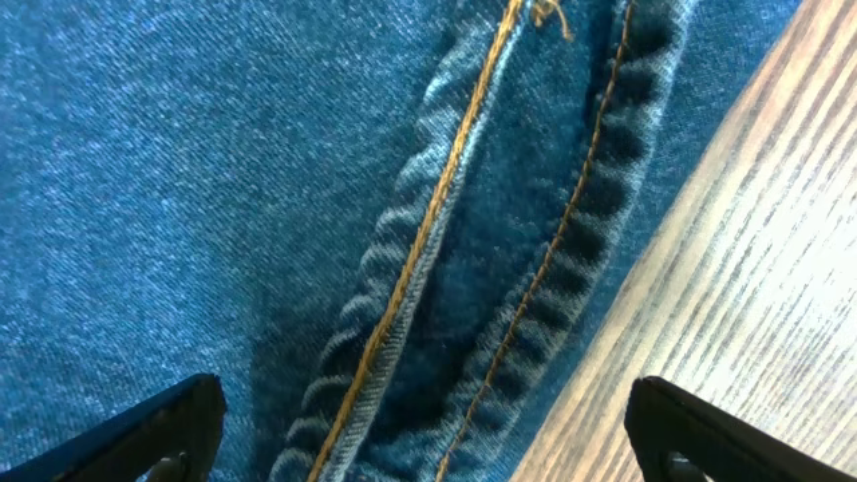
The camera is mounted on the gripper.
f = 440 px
Find the offset of the blue garment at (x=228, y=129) from the fingertip point, expressed in the gripper frame.
Answer: Left by 1.8 inches, then up by 2.1 inches, then forward by 1.1 inches.
